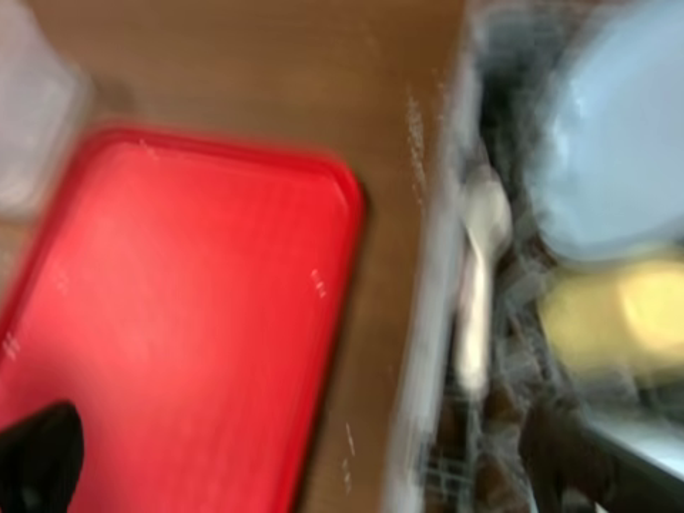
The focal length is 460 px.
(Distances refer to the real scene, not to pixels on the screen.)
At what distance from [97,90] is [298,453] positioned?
0.434 m

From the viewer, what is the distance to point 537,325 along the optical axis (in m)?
0.352

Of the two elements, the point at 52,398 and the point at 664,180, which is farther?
the point at 52,398

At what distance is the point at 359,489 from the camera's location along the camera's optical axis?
0.349m

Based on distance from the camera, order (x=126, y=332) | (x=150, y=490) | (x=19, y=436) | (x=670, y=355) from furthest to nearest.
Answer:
(x=126, y=332) → (x=150, y=490) → (x=670, y=355) → (x=19, y=436)

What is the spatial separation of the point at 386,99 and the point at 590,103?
182 mm

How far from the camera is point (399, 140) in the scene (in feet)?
1.475

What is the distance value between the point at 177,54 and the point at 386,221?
306 millimetres

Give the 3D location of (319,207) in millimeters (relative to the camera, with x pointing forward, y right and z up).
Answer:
(427, -22, 45)

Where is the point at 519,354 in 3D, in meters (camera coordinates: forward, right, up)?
(0.362, 0.133, -0.074)

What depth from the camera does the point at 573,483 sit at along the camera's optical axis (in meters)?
0.082

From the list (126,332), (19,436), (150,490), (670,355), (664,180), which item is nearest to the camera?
(19,436)

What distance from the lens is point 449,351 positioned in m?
0.362

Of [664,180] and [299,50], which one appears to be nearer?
[664,180]

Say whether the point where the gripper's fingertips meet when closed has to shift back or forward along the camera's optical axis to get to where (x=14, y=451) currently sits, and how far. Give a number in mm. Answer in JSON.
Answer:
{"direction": "back", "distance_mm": 26}

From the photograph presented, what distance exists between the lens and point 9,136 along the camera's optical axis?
469mm

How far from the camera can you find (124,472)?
356mm

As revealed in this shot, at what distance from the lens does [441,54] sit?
1.577 feet

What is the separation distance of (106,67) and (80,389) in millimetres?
353

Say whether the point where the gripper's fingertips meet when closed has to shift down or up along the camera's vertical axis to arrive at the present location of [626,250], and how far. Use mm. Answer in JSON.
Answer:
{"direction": "up", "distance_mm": 38}

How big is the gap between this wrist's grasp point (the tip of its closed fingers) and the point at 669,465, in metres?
0.264

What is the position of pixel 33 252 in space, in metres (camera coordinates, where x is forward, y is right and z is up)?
(0.424, -0.301, 0.003)

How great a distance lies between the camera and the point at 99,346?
0.392m

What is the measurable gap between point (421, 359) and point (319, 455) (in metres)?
0.115

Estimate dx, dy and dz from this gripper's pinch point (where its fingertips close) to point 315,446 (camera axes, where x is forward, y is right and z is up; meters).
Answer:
(0.266, -0.013, -0.114)

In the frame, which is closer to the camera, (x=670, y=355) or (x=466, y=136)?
(x=670, y=355)

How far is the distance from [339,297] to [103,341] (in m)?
0.213
